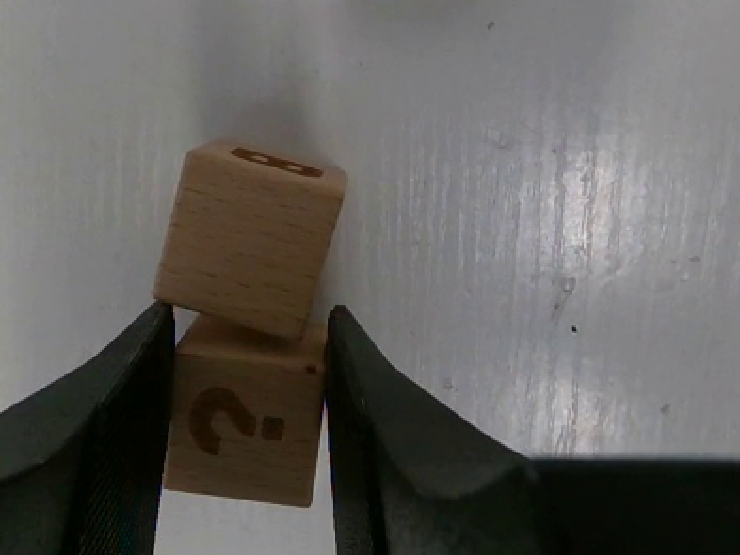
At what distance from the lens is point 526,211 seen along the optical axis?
16.3 cm

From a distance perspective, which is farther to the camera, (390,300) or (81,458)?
(390,300)

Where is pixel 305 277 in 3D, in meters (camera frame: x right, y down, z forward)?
(-0.012, 0.000, 0.137)

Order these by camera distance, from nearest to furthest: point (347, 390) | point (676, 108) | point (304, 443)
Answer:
point (347, 390) < point (304, 443) < point (676, 108)

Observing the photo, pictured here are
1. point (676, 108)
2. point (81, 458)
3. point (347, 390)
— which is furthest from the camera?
point (676, 108)

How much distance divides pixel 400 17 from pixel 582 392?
0.092 metres

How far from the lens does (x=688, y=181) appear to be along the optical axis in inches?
6.36

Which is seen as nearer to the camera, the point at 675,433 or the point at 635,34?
the point at 635,34

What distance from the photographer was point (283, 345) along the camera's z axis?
0.143 m

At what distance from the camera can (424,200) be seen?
0.531 feet

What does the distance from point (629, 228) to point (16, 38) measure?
0.140 meters

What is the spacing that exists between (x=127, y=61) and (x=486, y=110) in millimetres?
78

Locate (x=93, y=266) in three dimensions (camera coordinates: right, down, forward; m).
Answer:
(-0.064, -0.002, 0.164)

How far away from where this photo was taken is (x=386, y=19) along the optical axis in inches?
5.97

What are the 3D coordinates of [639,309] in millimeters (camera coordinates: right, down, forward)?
(58, 7, 169)

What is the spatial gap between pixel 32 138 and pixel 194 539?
0.105m

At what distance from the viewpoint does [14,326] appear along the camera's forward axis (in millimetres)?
168

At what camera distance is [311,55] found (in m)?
0.153

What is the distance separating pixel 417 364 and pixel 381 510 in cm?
10.2

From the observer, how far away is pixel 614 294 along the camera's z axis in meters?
0.168

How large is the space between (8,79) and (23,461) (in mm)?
113

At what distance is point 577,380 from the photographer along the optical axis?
173mm
